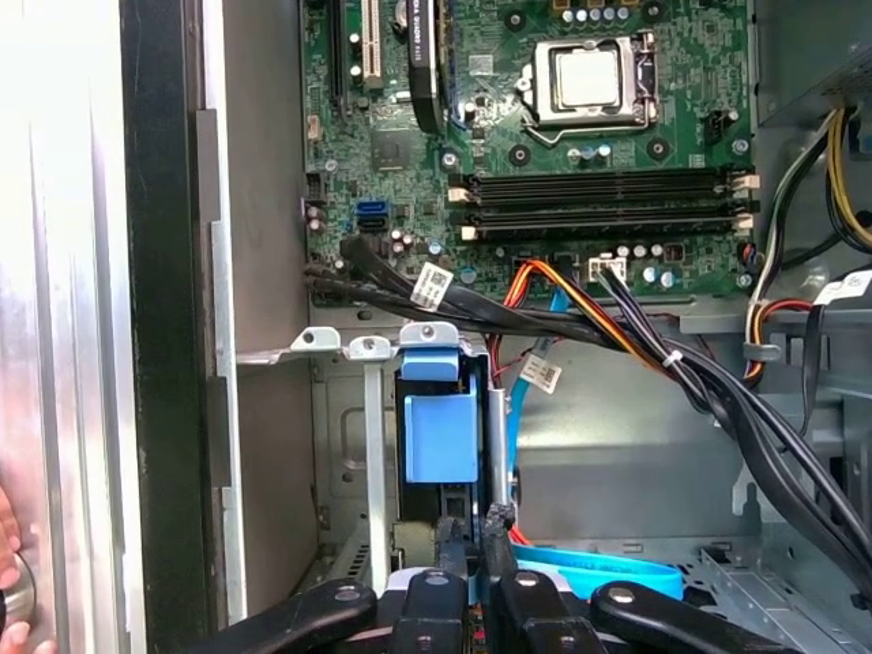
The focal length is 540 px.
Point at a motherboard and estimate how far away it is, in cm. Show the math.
Pixel: (488, 135)
Endpoints: (307, 149), (751, 149)
Size in the image = 751 − 307 = 444 px
True size ≈ 24.3 cm
Depth = focal length × true size / size in the image = 540 × 24.3 / 444 = 29.6 cm
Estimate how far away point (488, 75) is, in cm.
29.7
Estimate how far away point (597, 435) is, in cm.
31.4
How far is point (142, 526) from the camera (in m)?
0.149
